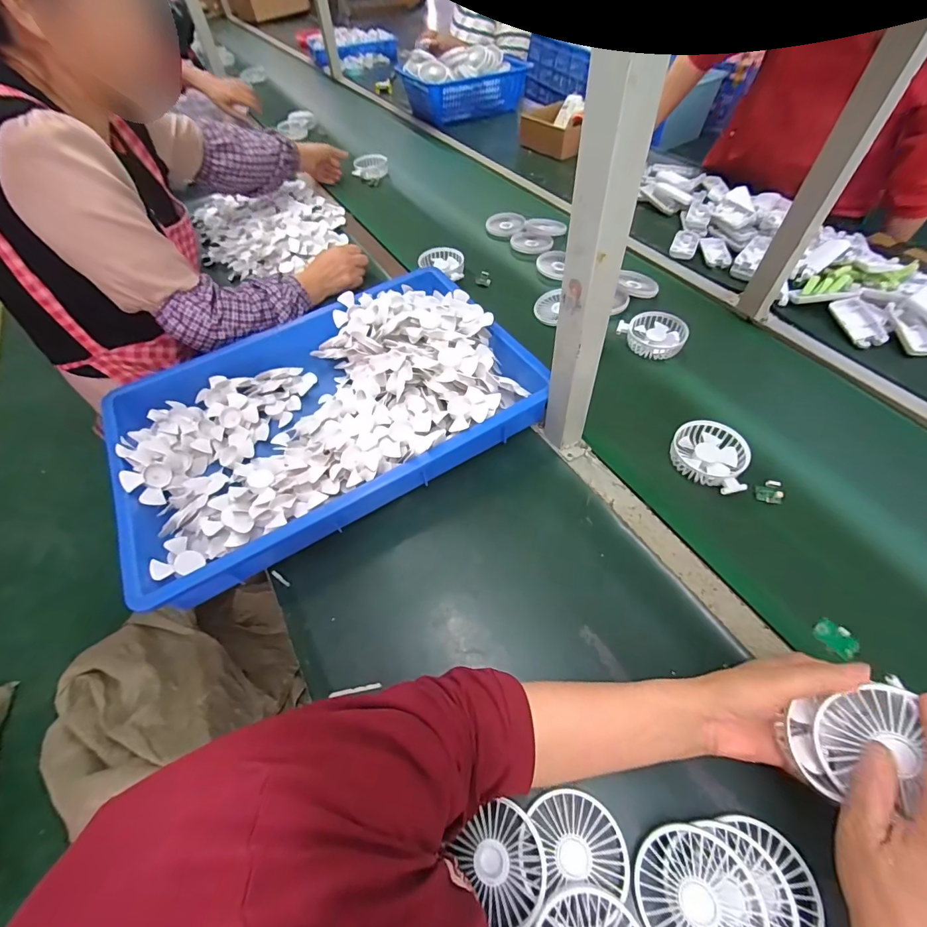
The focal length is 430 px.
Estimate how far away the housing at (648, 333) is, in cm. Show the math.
Edges: (616, 331), (689, 331)
Real span ≈ 12.0 cm
Span in pixels = 689 - 616 = 73 px
Depth = focal length * real span / span in pixels = 430 * 12.0 / 73 = 70.7 cm
